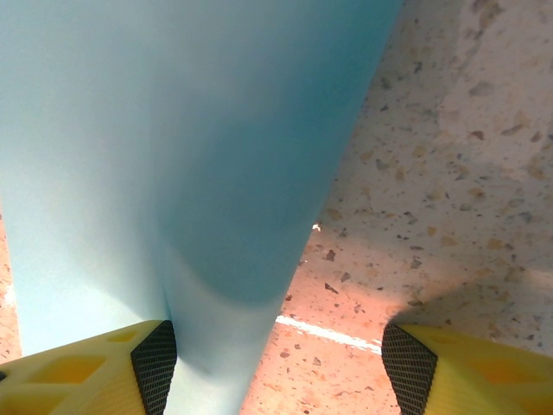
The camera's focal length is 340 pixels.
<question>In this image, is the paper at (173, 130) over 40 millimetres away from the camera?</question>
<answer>yes</answer>
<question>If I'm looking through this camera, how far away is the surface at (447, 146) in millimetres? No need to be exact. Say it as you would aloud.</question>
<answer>sixty-five millimetres</answer>
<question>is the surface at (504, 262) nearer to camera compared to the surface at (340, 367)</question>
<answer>yes</answer>
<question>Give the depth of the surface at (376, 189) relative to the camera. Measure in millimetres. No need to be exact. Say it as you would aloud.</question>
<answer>seventy-three millimetres</answer>
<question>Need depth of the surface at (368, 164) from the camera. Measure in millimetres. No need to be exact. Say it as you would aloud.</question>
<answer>seventy millimetres</answer>
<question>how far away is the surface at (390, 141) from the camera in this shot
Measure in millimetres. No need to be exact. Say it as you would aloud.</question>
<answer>sixty-seven millimetres</answer>
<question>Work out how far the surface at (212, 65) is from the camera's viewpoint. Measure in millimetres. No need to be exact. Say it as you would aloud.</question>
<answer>sixty-five millimetres</answer>
